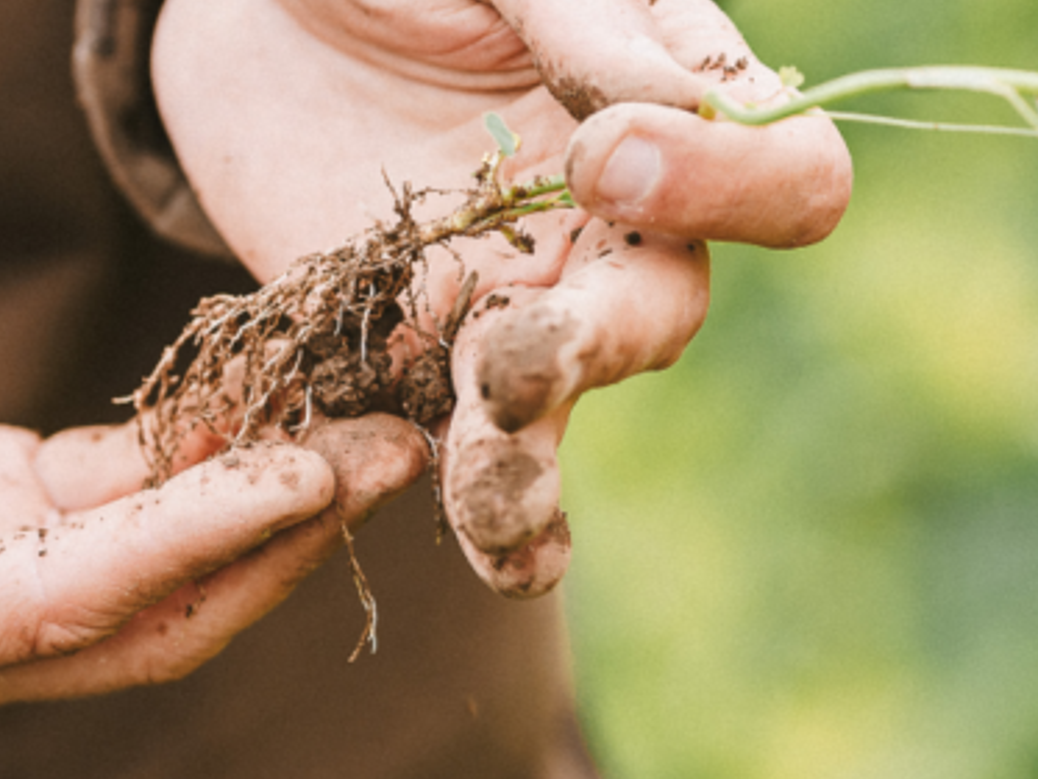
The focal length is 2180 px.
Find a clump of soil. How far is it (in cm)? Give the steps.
Position in the image: (329, 329)
Edge pixels: (140, 438), (569, 198)
Apparent span = sqrt((569 - 140)**2 + (438 - 198)**2) = 492 px
Physical span ~ 10.4 cm
Distance from the camera = focal length * physical span / apparent span = 2180 * 10.4 / 492 = 46.1 cm
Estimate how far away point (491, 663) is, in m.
0.571
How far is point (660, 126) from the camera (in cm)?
39.0
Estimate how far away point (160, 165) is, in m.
0.520
